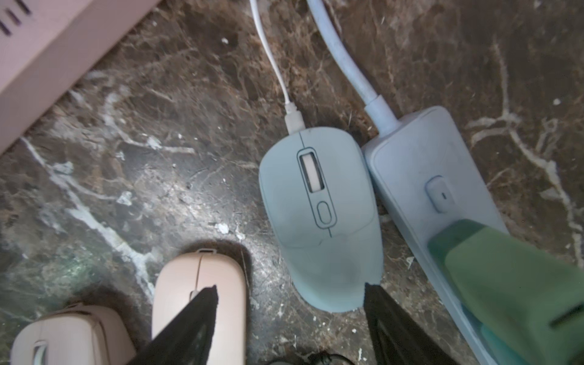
<question>What left-right and up-down translation of the end effector aligns it with the green charger, leaving depth alone? (in metres) Round it. Return JSON. Count right and down as positive.</question>
<answer>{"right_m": 0.08, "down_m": -0.03}</answer>
<question>What left-right and up-down translation of the end effector aligns it with the half-hidden blue mouse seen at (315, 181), leaving depth alone? (in metres) Round it. Return JSON. Positive means right and down.</question>
<answer>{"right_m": 0.01, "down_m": -0.04}</answer>
<question>Measured only along the gripper's pointing direction, how far away from the fingertips is the half-hidden blue mouse? (in metres) Round it. Return JSON.</question>
<answer>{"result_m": 0.03}</answer>
